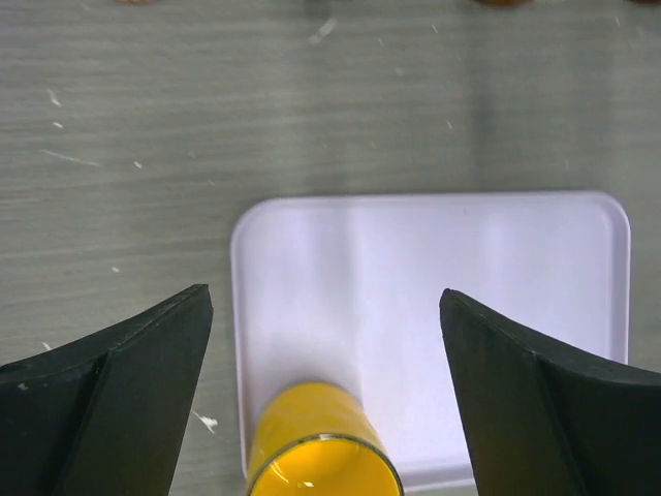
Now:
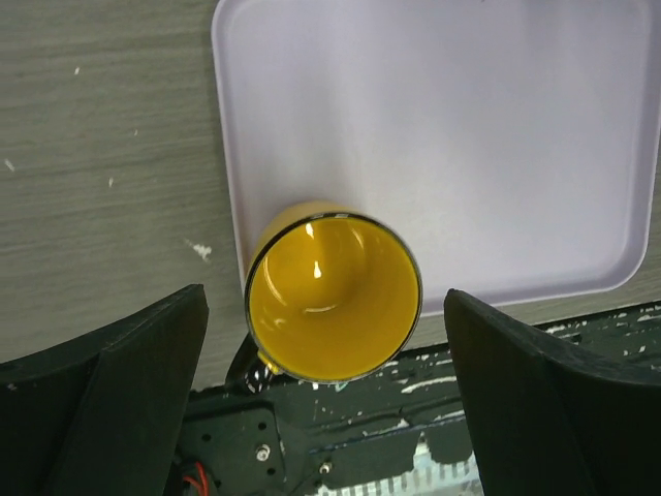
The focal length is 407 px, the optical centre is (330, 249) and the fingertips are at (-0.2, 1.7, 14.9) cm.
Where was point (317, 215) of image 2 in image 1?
[319, 436]
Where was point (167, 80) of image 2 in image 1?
[190, 276]
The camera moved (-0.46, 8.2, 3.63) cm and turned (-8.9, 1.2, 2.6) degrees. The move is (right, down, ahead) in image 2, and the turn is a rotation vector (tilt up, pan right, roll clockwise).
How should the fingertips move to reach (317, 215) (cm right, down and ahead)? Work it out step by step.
In image 1: (319, 436)
Lens distortion: small
Without the rotation = (319, 436) rotated by (8.9, -1.2, -2.6) degrees = (318, 365)
Shift in y = 365 - 215 = 150 px
Pixels from centre = 365 - 249 = 116 px
Depth = (focal length * move down - pixels from centre * move ahead) / shift = (407 * 8.2 - 116 * 3.63) / 150 = (3337.4 - 421.08) / 150 = 2916.32 / 150 = 19.4 cm
Right of the camera = (x - centre x) * depth / focal length = (317 - 330) * 19.4 / 407 = -0.6 cm
Down from the camera = (y - centre y) * depth / focal length = (215 - 249) * 19.4 / 407 = -1.6 cm
Offset = (right, down, depth) - fingertips = (-0.6, -1.6, 19.4) - (-0.2, 1.7, 14.9) = (-0.4, -3.3, 4.5) cm
Would the fingertips close on that exact spot? no
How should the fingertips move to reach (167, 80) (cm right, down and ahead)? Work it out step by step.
In image 1: (190, 276)
Lens distortion: small
Without the rotation = (190, 276) rotated by (8.9, -1.2, -2.6) degrees = (180, 219)
Shift in y = 219 - 80 = 139 px
Pixels from centre = 219 - 249 = -30 px
Depth = (focal length * move down - pixels from centre * move ahead) / shift = (407 * 8.2 - (-30) * 3.63) / 139 = (3337.4 - (-108.9)) / 139 = 3446.3 / 139 = 24.8 cm
Right of the camera: about -10.1 cm
Down from the camera: about -10.5 cm
Offset = (right, down, depth) - fingertips = (-10.1, -10.5, 24.8) - (-0.2, 1.7, 14.9) = (-9.9, -12.2, 9.9) cm
Would the fingertips close on that exact spot? no
